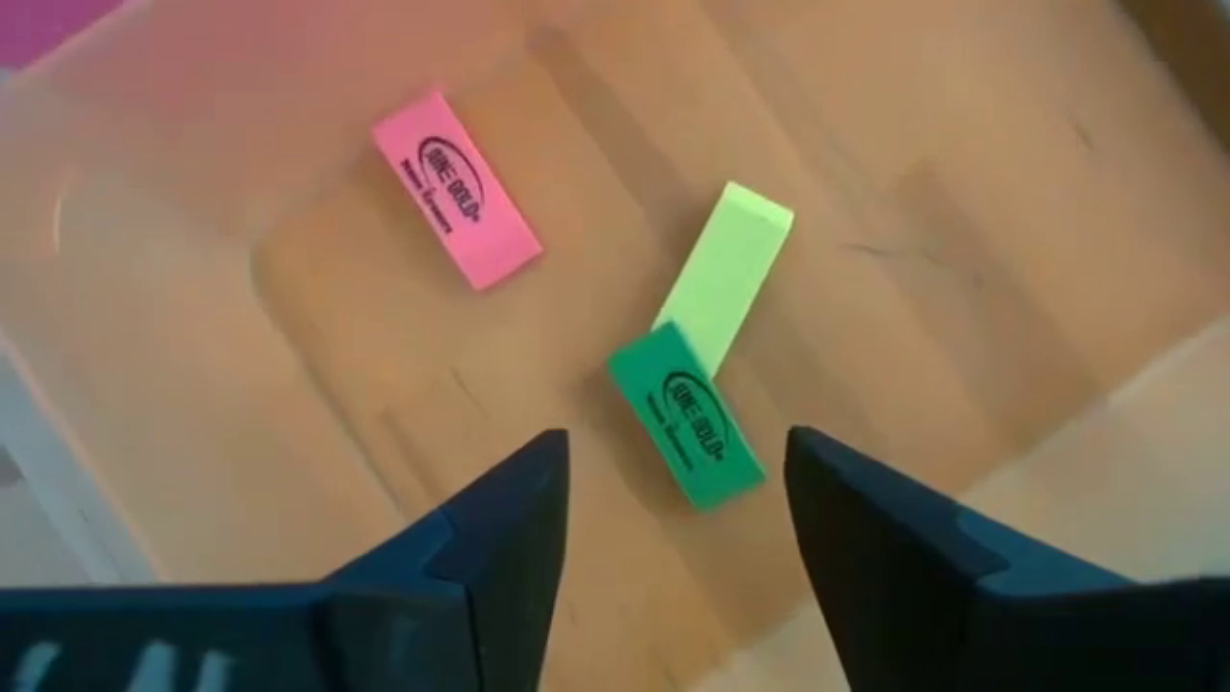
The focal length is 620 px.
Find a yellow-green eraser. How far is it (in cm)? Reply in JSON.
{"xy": [727, 270], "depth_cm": 15.9}
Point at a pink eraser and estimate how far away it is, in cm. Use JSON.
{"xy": [458, 187], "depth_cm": 16.0}
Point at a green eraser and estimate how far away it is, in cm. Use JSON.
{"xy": [687, 416], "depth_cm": 15.3}
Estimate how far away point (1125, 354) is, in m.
0.17
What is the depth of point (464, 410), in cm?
16.7
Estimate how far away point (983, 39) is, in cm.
16.7
